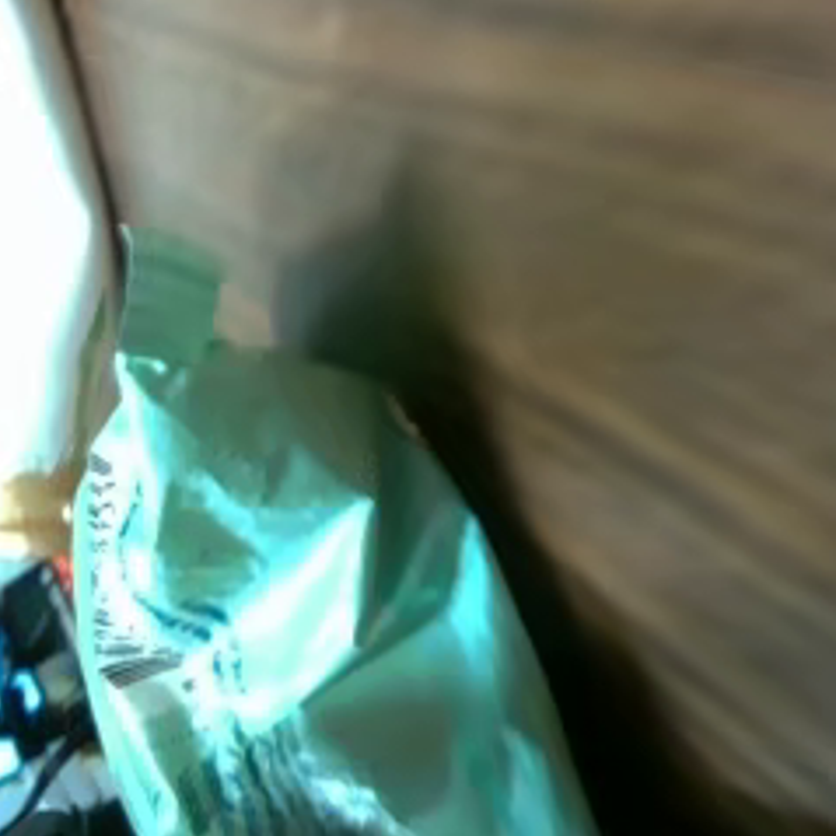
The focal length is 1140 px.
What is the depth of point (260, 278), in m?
0.133
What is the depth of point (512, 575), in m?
0.100
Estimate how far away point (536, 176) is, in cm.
6.9
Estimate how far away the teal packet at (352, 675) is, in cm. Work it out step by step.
Actual size ~ 3.4 cm
Edges: (111, 756), (519, 620)
Size in pixels = sqrt((519 - 111)**2 + (756 - 620)**2) = 430 px
Depth = focal length * actual size / size in pixels = 1140 * 3.4 / 430 = 9.0 cm
